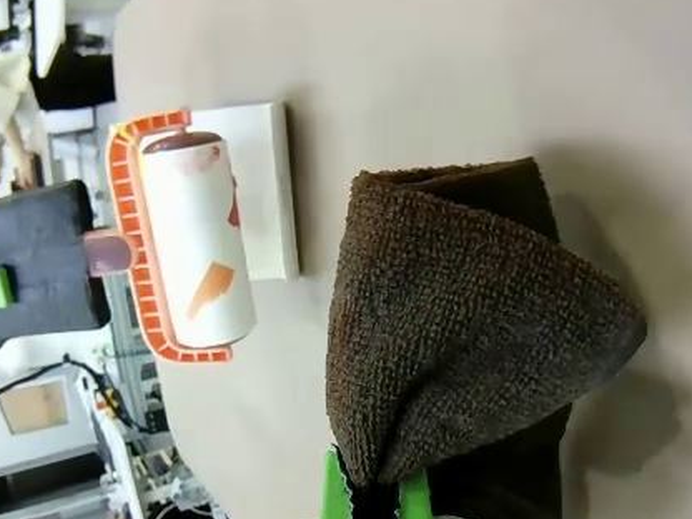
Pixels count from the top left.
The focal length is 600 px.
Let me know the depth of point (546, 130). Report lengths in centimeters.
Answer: 20.1
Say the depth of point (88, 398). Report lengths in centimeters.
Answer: 262.8
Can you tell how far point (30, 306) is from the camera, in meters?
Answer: 0.317
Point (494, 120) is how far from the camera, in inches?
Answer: 8.7
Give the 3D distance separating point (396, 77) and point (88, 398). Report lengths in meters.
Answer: 2.760
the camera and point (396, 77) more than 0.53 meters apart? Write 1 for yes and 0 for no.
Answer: 0
